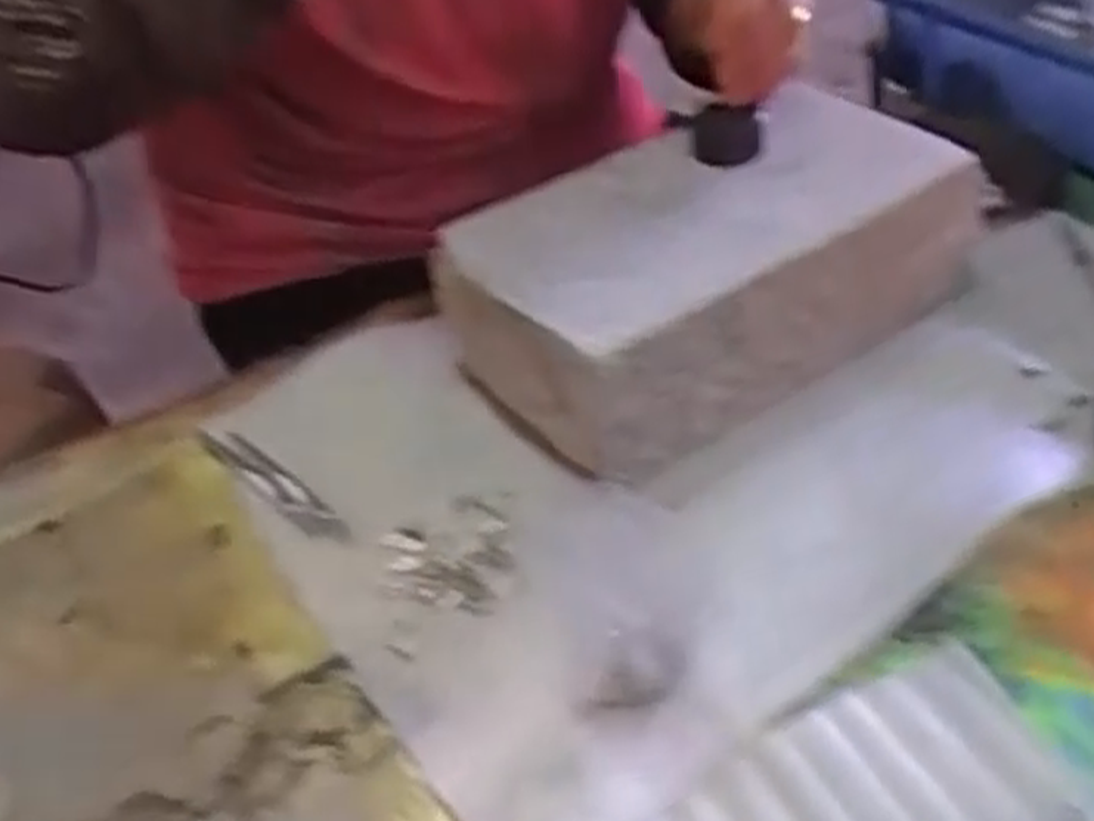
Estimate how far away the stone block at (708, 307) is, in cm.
55.4
